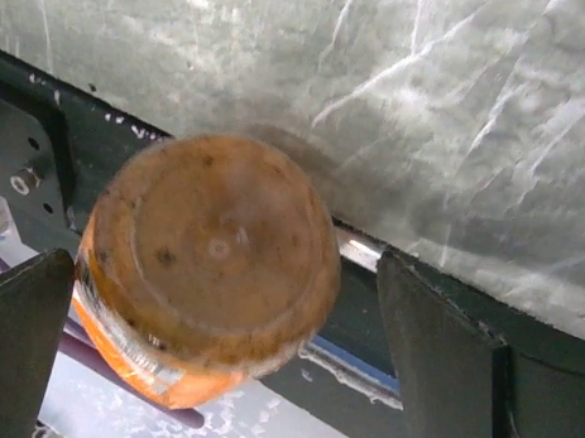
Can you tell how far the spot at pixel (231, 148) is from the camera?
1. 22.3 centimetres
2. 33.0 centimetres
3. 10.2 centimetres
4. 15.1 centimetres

4. 15.1 centimetres

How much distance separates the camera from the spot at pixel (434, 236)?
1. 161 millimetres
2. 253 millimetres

1. 161 millimetres

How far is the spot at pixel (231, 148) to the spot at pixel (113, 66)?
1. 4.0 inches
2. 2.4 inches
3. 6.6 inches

2. 2.4 inches

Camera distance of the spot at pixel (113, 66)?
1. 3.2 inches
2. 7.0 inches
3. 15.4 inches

2. 7.0 inches

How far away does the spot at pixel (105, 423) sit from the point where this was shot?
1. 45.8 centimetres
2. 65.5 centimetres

1. 45.8 centimetres

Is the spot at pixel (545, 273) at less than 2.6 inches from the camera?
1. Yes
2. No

2. No

